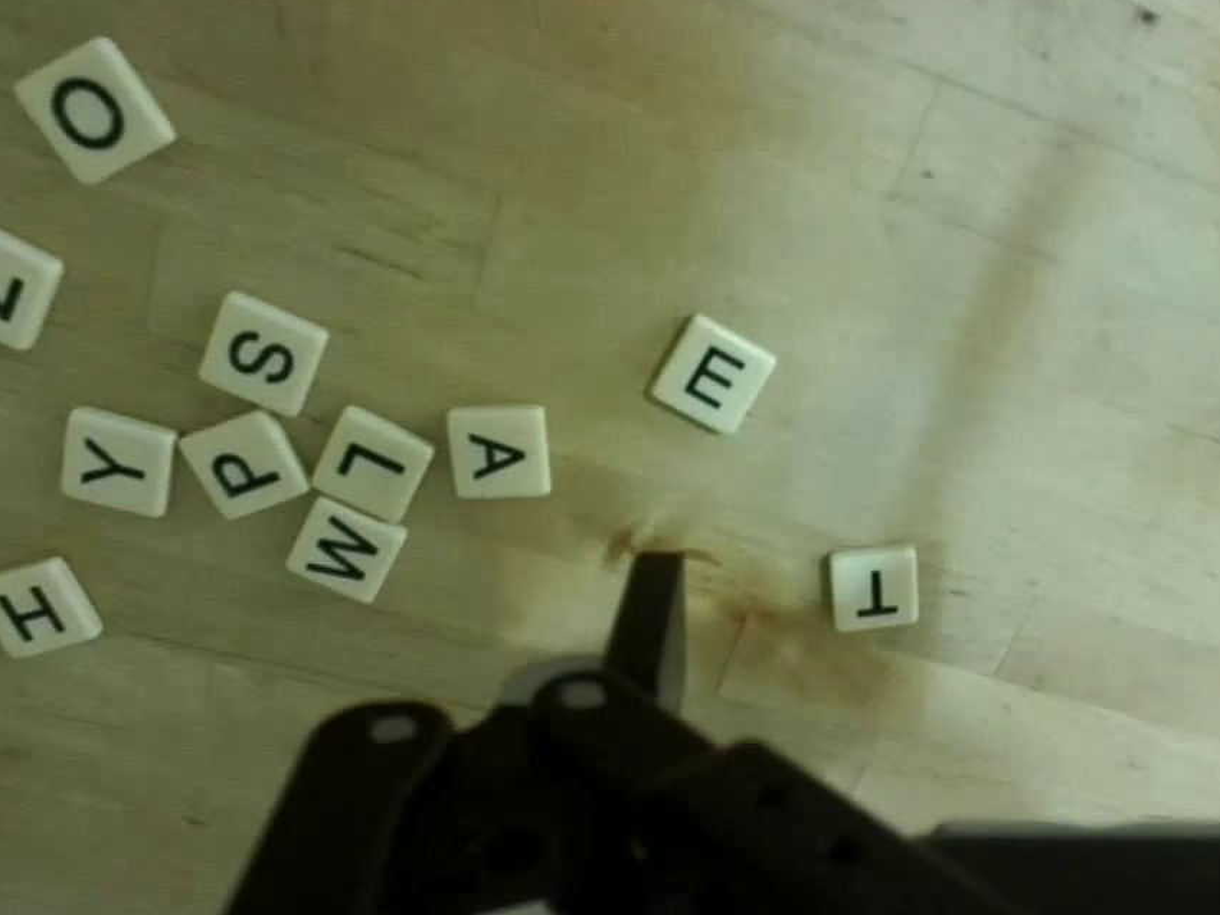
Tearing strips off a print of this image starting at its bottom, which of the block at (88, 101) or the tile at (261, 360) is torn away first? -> The tile.
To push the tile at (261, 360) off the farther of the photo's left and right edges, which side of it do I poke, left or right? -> Left.
